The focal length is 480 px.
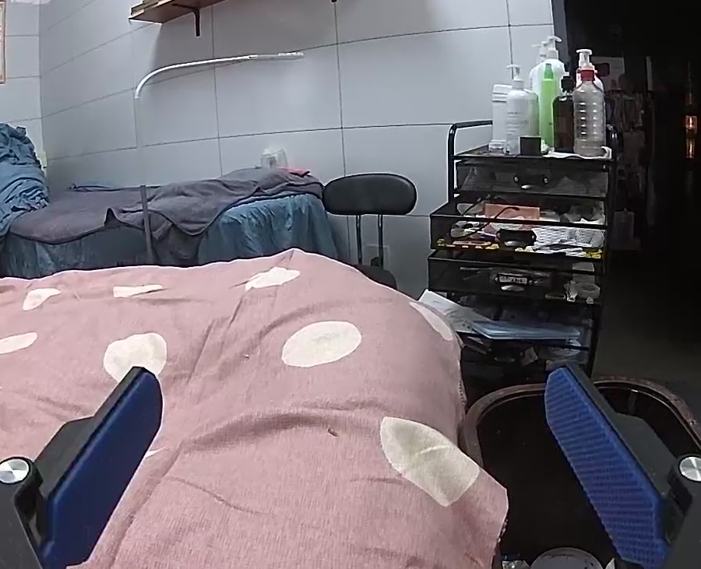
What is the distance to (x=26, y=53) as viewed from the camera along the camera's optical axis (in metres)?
2.405

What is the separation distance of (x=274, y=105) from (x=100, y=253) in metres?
0.852

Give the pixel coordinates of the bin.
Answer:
[509, 419]

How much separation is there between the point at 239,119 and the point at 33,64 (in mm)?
2014

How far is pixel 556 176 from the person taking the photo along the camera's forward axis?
86.7 centimetres

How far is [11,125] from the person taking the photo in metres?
2.431

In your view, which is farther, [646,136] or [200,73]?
[646,136]

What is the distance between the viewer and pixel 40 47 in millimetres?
2468

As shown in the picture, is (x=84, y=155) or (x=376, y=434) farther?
(x=84, y=155)

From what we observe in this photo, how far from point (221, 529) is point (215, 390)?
220mm

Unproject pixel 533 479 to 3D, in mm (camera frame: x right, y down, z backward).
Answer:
(188, 207, -445)

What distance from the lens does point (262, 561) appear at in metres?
0.188

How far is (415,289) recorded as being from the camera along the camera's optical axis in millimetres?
1636

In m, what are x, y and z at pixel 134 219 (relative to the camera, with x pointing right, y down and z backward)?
(-0.561, -0.160, -1.147)

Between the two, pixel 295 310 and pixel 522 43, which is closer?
pixel 295 310

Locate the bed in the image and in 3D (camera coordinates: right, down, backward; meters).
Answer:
[267, 435], at (-0.051, 0.095, -0.286)

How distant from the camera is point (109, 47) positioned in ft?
6.855

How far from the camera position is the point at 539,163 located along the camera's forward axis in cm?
87.4

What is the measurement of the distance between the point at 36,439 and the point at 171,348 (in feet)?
0.615
